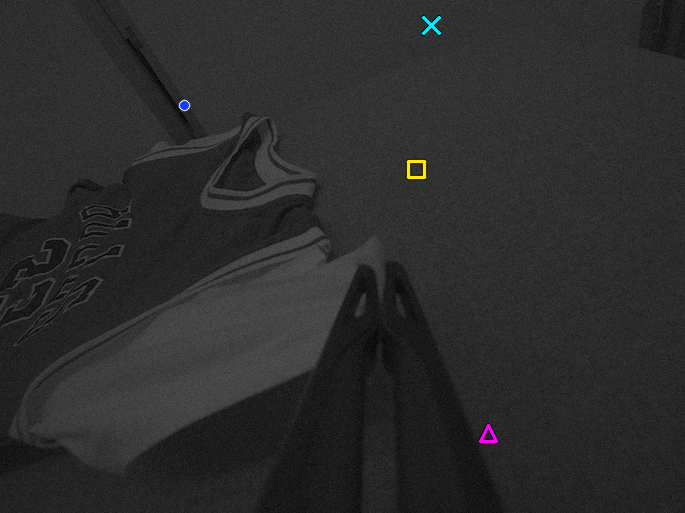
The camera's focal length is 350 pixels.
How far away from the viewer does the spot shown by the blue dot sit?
approx. 68.4 cm
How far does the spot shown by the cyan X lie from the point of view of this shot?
approx. 63.7 cm
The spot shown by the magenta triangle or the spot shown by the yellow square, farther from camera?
the spot shown by the yellow square
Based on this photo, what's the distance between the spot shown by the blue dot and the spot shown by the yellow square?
approx. 61.6 cm
